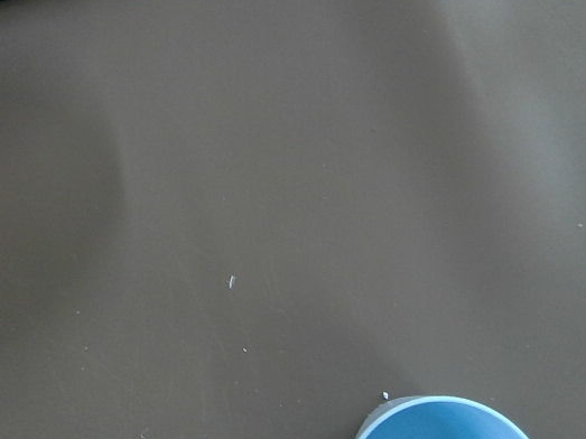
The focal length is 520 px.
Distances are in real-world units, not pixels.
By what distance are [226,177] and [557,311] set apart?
192 millimetres

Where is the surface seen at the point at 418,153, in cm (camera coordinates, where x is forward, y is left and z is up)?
(29.2, -7.0, 3.7)

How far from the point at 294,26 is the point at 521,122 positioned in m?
0.143

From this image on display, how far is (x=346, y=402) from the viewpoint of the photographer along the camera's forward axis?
10.46 inches

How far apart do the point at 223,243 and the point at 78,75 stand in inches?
5.39

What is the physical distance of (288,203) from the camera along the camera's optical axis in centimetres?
29.2

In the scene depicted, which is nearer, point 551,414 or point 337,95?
point 551,414

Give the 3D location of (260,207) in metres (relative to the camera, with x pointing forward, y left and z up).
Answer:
(0.292, 0.018, 0.007)

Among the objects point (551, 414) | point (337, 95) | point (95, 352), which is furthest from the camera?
point (337, 95)

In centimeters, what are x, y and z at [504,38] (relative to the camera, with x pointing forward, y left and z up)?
(30.4, -12.3, 10.5)

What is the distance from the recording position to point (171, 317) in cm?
28.2

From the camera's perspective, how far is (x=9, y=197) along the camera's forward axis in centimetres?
30.5

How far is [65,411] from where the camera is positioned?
0.904ft

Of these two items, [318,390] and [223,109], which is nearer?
[318,390]

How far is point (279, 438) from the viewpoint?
0.868 ft

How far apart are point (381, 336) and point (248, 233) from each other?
9.1 cm

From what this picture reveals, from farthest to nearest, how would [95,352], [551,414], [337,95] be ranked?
[337,95], [95,352], [551,414]

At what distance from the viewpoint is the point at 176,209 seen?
29.6 centimetres

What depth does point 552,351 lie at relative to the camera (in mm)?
264

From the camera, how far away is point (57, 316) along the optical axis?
0.942ft

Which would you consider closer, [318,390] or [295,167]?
[318,390]

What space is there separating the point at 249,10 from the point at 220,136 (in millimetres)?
81

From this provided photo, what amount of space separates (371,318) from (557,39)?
0.194 m
